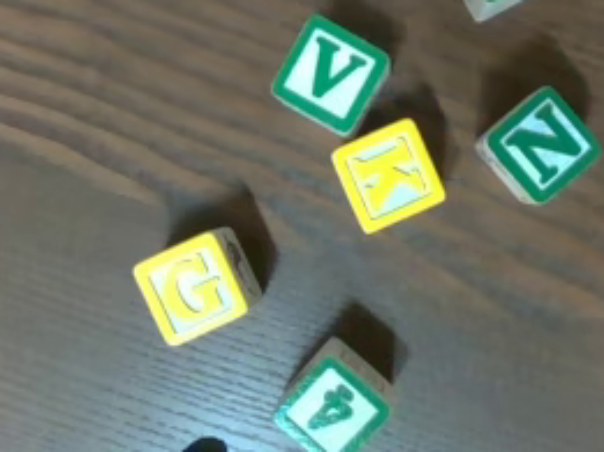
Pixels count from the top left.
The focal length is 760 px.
If the arm on the image's left takes whichever of the two is further left, which does it take, the yellow-topped cube at [200, 283] or the green-framed cube at [339, 66]? the yellow-topped cube
Scanning the photo from top to bottom, do you reach the green-framed cube at [339, 66] after the green cube at [332, 413]? no
From which side should air be blown at the yellow-topped cube at [200, 283] to move it toward the photo's middle, left or right? left
In a NumPy image array indexed as img[row, col] with row 0 at the top, is the row index of the green cube at [332, 413] smaller than that of the yellow block at [385, 165]? no
